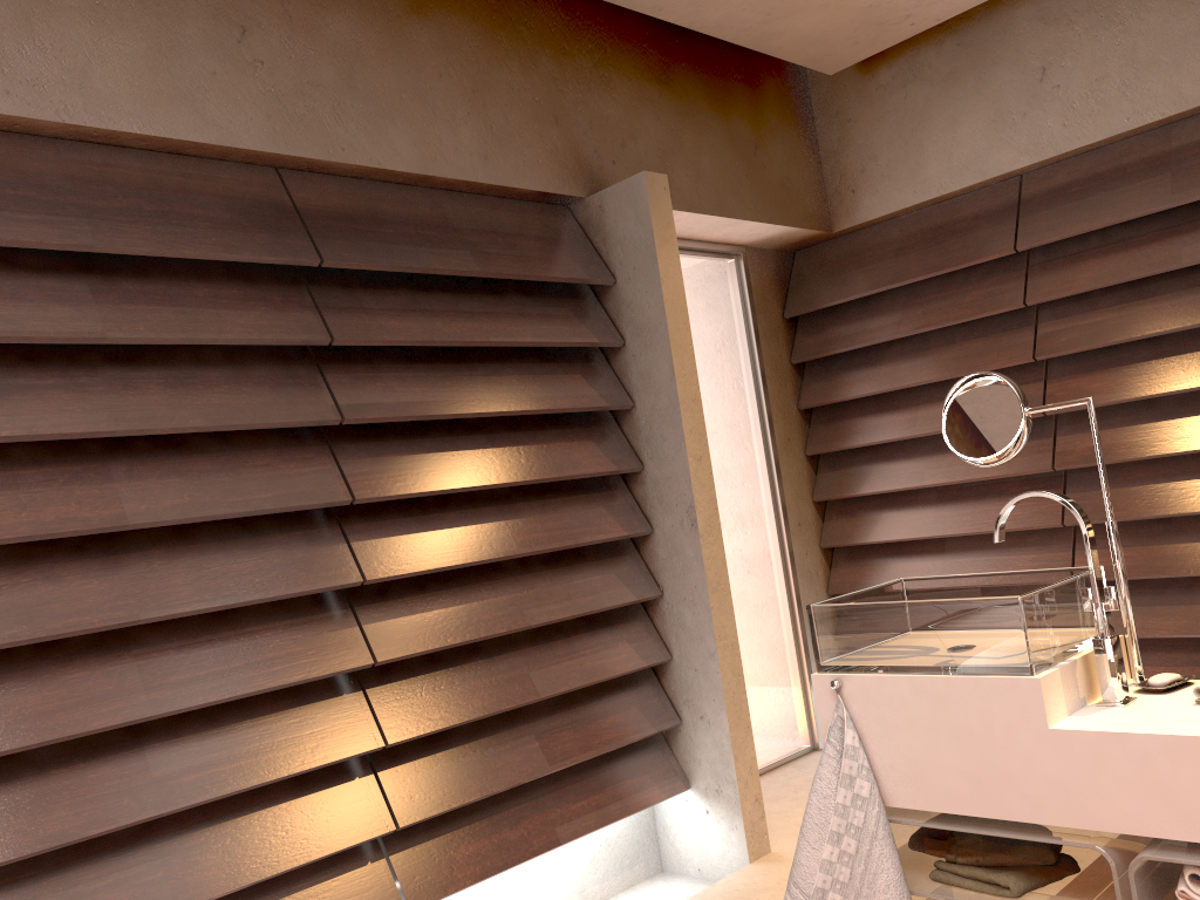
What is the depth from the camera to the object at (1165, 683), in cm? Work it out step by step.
Opposite edges: (1130, 689), (1188, 678)
Physical span parallel to the image plane ≈ 9.8 cm
Apparent span = √((1188 - 1130)² + (689 - 678)²) = 59 px
Focal length ≈ 1040 px
Depth = focal length × physical span / apparent span = 1040 × 9.8 / 59 = 172.7 cm
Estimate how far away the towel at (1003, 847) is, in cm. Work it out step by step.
Opposite edges: (948, 846), (1056, 860)
Physical span parallel to the image plane ≈ 19.4 cm
Apparent span = √((1056 - 948)² + (860 - 846)²) = 109 px
Depth = focal length × physical span / apparent span = 1040 × 19.4 / 109 = 185.1 cm
